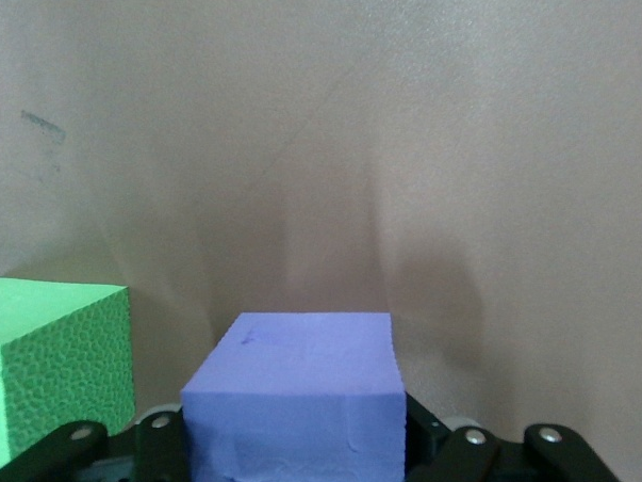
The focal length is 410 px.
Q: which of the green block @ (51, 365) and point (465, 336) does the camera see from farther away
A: point (465, 336)
